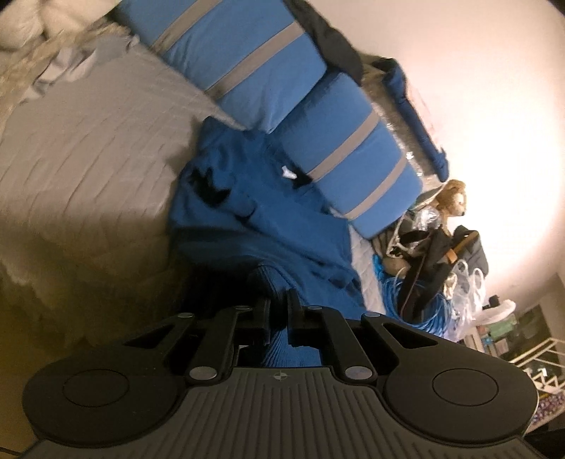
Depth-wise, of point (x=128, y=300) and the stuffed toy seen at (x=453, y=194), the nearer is point (x=128, y=300).
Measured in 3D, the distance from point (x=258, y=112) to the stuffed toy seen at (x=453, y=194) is 1.066 m.
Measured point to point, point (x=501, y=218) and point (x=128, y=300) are 2.174 m apart.
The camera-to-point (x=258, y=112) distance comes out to 0.624 m.
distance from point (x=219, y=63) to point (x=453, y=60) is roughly 1.005 m
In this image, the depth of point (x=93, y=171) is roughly 0.253 m.
